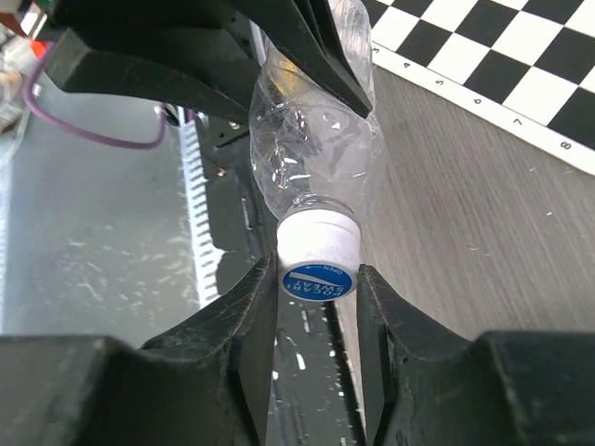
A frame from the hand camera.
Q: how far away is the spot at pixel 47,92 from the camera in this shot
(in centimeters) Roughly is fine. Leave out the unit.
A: 65
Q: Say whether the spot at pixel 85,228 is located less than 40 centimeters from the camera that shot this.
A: Nope
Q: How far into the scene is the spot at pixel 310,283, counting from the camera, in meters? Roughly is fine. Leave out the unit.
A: 0.14
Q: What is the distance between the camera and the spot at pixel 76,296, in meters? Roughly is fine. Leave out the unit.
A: 0.49
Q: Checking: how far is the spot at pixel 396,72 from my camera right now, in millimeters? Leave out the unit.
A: 350
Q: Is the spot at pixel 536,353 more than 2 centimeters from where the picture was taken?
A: Yep
